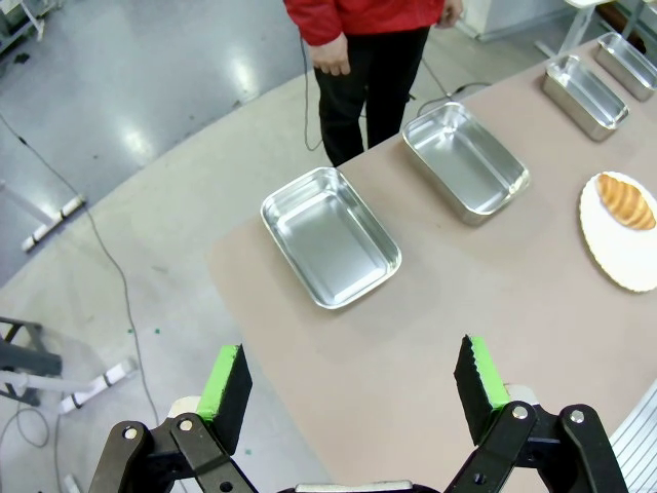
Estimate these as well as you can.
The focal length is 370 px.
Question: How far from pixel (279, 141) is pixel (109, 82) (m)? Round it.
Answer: Around 1.4 meters.

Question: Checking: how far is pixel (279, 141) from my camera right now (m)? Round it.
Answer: Around 1.7 meters.

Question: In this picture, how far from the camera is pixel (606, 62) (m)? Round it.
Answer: Around 0.6 meters.

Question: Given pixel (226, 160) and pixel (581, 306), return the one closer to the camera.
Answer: Pixel (581, 306).

